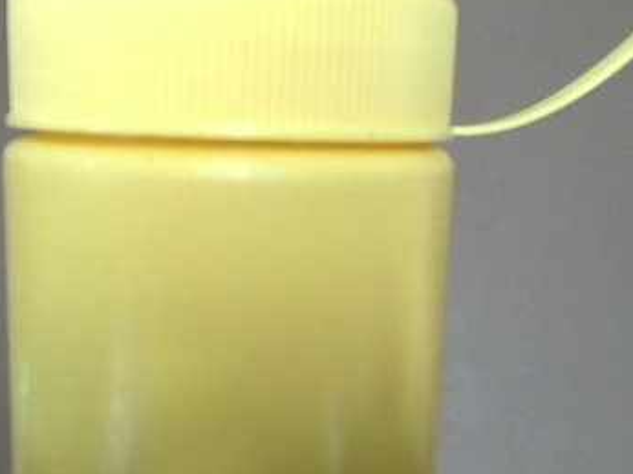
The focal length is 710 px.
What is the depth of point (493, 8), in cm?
47.9
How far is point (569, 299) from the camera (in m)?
0.42
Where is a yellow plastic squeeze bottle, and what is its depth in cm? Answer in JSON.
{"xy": [231, 180], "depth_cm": 7.2}
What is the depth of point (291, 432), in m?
0.08
